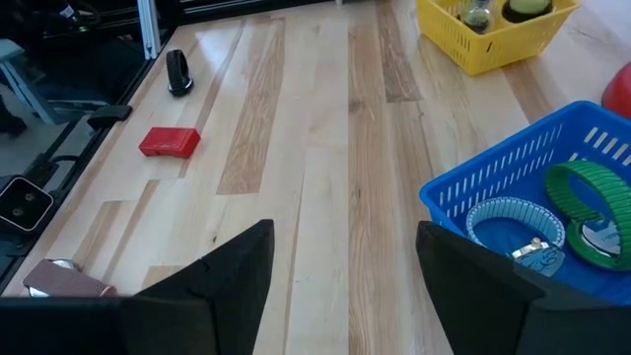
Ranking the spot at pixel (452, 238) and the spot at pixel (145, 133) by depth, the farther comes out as the spot at pixel (145, 133).
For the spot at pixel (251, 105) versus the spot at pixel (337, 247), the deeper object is the spot at pixel (251, 105).
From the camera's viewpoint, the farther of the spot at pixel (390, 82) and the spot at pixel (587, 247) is the spot at pixel (390, 82).
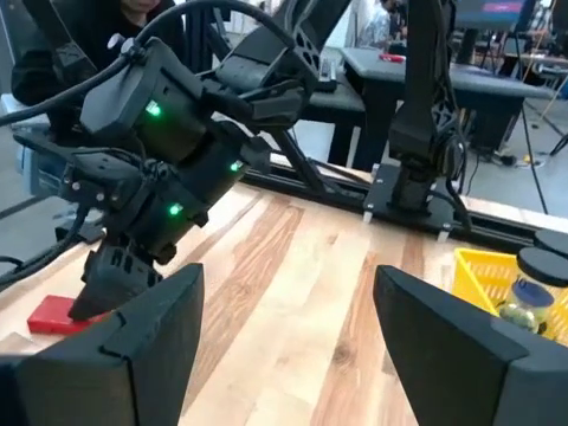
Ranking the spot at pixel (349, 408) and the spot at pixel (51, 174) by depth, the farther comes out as the spot at pixel (51, 174).
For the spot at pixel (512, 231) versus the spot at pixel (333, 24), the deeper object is the spot at pixel (512, 231).
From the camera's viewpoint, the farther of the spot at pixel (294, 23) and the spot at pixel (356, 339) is the spot at pixel (356, 339).
